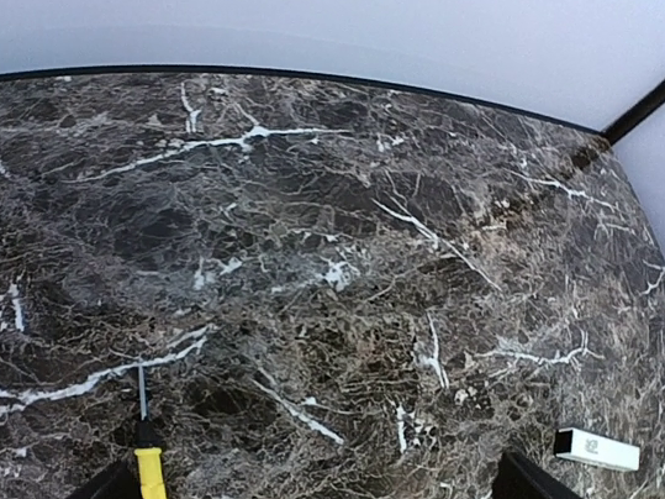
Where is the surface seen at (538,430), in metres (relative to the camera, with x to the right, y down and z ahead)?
(0.215, 0.184, 0.375)

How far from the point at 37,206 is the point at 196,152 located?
152 mm

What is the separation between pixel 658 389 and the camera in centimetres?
48.6

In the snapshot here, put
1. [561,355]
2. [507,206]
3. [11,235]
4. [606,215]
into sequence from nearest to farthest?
[11,235] → [561,355] → [507,206] → [606,215]

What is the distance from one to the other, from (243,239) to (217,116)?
0.14 meters

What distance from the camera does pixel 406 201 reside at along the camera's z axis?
1.432ft

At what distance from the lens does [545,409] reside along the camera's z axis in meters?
0.39

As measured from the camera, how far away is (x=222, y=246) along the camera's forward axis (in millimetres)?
340

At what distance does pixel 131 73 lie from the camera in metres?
0.38

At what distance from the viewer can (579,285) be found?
1.626ft

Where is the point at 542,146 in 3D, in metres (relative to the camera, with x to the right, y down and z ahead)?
(0.334, -0.164, 0.605)

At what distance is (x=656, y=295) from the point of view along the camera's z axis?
0.58 m

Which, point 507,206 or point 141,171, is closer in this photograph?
point 141,171

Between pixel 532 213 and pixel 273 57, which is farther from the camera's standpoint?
pixel 532 213

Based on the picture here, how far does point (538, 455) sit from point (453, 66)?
496 mm

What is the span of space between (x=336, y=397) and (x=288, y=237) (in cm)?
14.0

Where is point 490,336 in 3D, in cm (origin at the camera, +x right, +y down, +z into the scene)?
(16.0, 8.6, 40.1)

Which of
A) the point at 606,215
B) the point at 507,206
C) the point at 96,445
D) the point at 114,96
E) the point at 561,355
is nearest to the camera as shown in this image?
the point at 96,445

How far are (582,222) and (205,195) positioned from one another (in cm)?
52.9

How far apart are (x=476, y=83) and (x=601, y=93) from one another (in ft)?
1.01

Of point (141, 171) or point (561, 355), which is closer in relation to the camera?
point (141, 171)

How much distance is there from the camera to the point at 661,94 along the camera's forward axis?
661 mm

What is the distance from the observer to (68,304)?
272 mm
